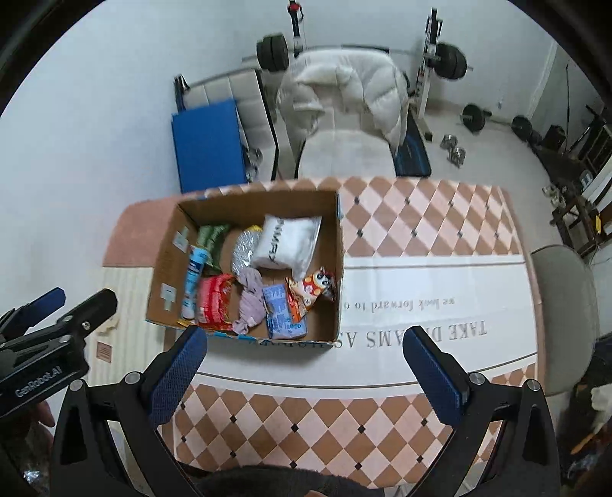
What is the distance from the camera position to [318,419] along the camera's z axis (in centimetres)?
34.7

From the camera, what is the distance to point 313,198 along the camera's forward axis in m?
0.416

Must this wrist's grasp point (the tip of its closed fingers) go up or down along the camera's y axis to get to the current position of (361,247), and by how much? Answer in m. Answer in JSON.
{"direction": "up", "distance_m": 0.061}

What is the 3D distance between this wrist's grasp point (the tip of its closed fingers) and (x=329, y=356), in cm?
29.9

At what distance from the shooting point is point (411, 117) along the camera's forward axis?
1.432 metres

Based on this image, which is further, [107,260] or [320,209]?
[107,260]

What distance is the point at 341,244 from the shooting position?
34.7 cm

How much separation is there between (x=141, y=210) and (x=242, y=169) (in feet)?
1.489

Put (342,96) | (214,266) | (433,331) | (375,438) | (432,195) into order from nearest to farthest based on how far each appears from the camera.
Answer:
(375,438), (433,331), (214,266), (432,195), (342,96)

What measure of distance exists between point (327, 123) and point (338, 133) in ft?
0.240

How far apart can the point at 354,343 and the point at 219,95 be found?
1079 millimetres

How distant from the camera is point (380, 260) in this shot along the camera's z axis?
0.449 meters

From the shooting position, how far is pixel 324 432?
0.336 meters

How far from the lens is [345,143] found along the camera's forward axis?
1005 millimetres

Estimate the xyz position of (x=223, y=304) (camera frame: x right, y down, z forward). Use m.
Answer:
(-0.152, 0.085, 0.419)

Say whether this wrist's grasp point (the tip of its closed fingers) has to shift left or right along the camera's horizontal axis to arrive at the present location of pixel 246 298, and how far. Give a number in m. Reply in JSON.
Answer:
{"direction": "left", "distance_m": 0.105}

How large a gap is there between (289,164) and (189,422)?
4.087 ft

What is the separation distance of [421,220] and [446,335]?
0.822 feet

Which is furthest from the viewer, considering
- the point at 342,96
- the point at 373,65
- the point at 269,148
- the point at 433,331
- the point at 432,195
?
the point at 269,148

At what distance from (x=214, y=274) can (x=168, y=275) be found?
0.098 metres

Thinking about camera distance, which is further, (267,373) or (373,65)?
(373,65)

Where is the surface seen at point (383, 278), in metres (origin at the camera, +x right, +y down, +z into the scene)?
(0.150, 0.037, 0.434)

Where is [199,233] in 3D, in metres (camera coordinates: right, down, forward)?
(-0.227, -0.056, 0.469)

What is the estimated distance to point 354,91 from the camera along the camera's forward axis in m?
0.839

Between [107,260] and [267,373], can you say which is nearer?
[267,373]

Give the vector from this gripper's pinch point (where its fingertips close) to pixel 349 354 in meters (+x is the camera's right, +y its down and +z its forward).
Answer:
(0.077, 0.131, 0.260)

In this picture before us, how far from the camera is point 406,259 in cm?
44.3
